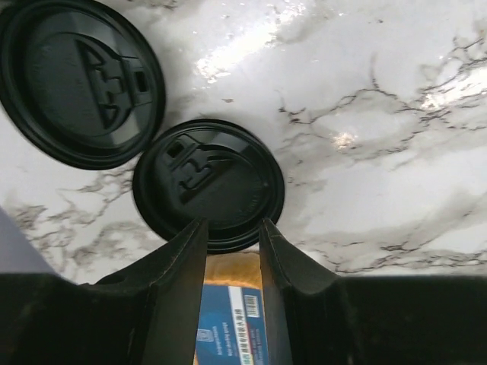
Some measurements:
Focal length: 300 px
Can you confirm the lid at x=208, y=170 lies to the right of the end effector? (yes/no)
no
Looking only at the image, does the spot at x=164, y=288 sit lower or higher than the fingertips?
lower
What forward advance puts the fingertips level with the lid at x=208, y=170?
4.7 cm
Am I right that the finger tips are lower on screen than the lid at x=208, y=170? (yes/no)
yes
